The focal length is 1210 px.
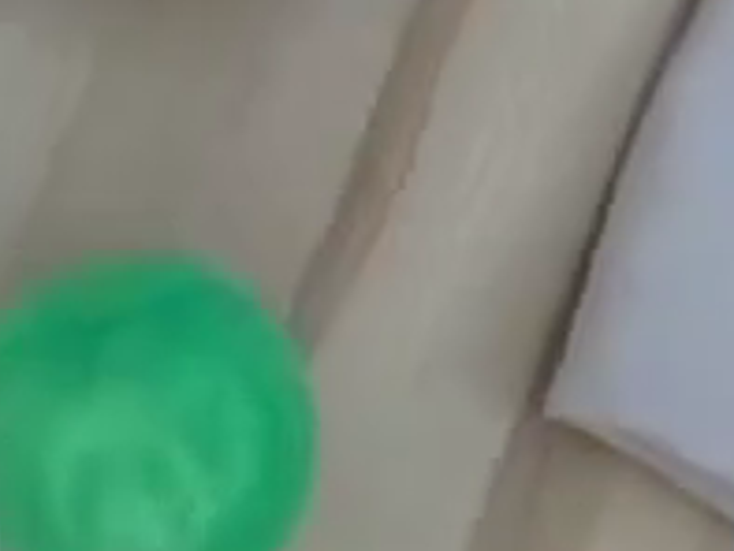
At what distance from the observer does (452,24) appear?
8.49 inches

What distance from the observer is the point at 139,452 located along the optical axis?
0.472 ft

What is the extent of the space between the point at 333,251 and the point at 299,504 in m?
0.056

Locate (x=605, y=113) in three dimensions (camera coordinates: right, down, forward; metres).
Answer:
(0.043, -0.029, 0.227)

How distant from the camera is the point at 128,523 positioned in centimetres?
14.5

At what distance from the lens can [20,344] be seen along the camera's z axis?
153 mm

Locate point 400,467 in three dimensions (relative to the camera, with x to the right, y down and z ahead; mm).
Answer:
(5, 33, 207)

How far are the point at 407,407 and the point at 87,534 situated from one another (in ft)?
0.249

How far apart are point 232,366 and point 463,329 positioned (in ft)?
0.224

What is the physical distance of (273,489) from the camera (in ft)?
0.505

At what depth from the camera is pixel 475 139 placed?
21.6 centimetres

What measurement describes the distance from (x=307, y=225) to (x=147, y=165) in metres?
0.029

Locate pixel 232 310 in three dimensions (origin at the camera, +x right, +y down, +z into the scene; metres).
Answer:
(-0.018, 0.005, 0.159)

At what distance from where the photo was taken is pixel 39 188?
18.4cm

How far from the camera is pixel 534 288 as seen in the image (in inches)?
8.64

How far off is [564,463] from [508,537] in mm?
17

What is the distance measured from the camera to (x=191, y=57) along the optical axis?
7.70 inches

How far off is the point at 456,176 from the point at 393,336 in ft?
0.100
